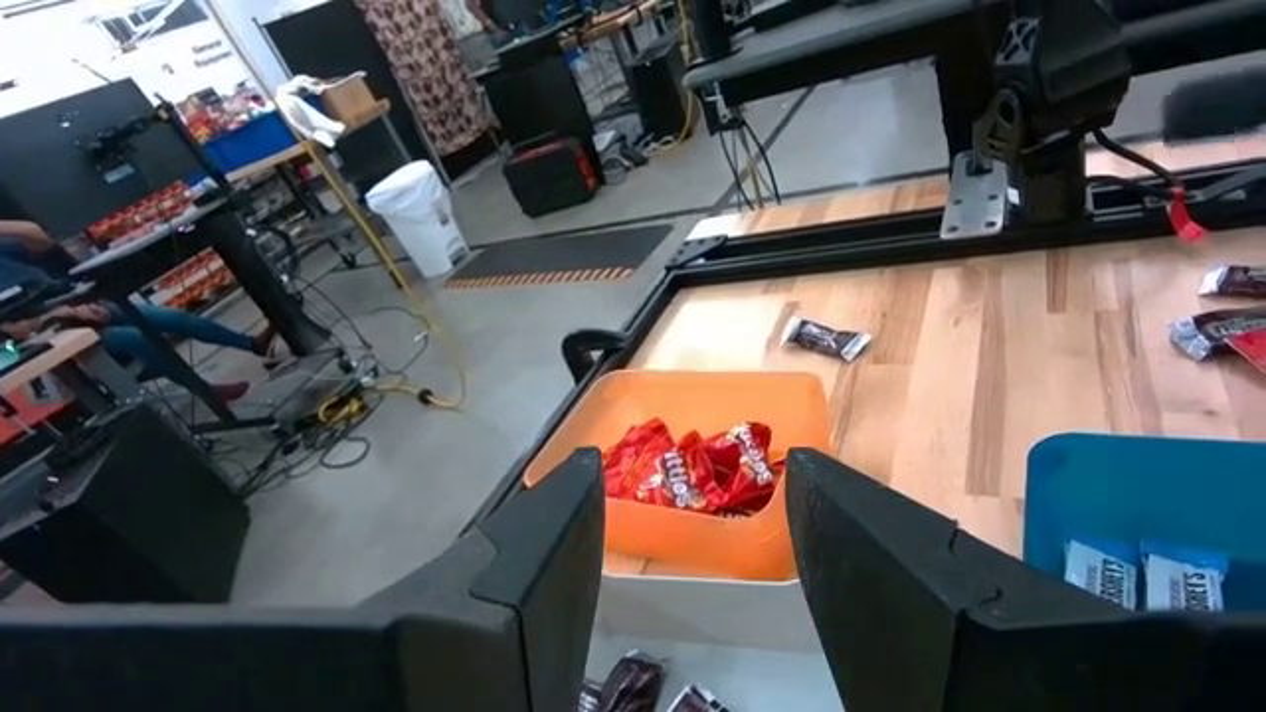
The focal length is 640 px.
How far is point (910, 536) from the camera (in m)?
0.072
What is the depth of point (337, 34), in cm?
462.7
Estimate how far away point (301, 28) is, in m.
4.426
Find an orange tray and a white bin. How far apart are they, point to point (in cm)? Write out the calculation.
Orange tray: pixel (701, 402), depth ~ 47.7 cm
White bin: pixel (406, 198), depth ~ 381.3 cm
Difference in the image plane ~ 174.9 cm
Depth difference = 381.3 - 47.7 = 333.6 cm
Straight-line distance = sqrt(difference in the image plane**2 + depth difference**2) = sqrt(174.9**2 + 333.6**2) = 376.7 cm
